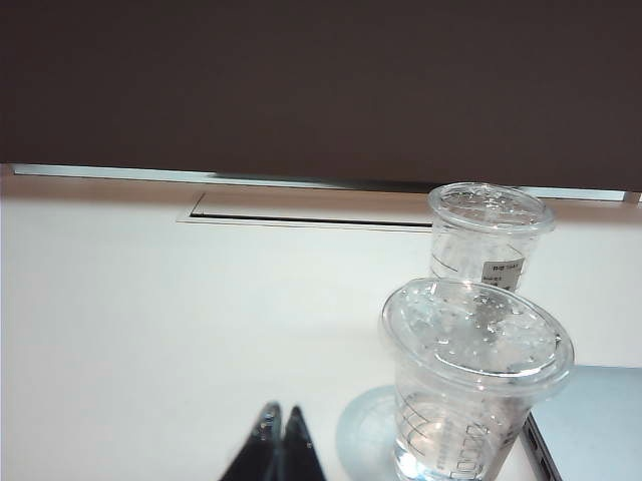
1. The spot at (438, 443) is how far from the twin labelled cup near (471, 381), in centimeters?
4.7
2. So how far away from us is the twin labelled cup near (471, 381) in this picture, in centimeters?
20.2
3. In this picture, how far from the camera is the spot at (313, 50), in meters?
0.629
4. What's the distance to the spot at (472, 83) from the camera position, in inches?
25.9
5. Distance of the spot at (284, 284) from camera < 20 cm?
No.
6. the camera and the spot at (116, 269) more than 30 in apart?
No.
